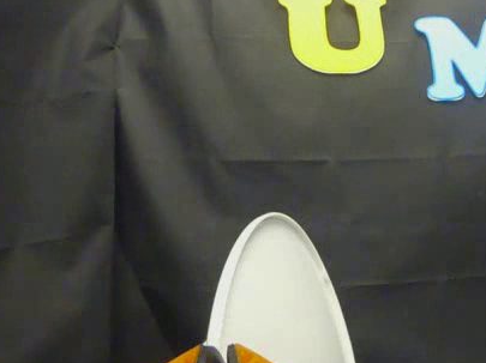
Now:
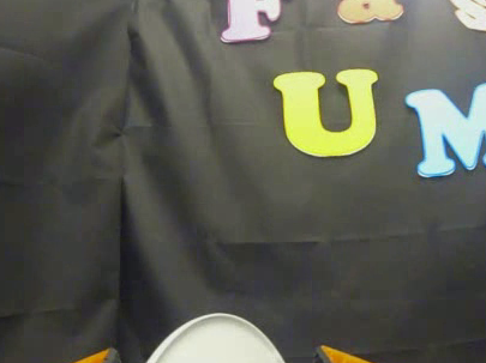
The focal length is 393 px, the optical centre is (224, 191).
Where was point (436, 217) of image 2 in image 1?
[446, 142]
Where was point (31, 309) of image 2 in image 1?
[21, 240]
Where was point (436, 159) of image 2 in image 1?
[445, 84]
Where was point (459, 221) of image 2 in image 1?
[468, 147]
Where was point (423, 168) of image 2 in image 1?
[432, 91]
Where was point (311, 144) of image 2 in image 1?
[318, 60]
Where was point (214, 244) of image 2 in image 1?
[215, 165]
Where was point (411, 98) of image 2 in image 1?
[419, 23]
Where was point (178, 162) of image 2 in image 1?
[176, 77]
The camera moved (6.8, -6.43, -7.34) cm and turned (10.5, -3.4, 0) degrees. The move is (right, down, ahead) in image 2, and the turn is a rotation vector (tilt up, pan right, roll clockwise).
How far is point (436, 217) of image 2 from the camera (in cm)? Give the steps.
In image 1: (446, 142)
Lens distortion: too large to triangulate
Depth by eye ≈ 105.1 cm
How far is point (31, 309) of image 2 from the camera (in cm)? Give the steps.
In image 1: (21, 240)
Lens distortion: too large to triangulate
Depth by eye ≈ 79.6 cm
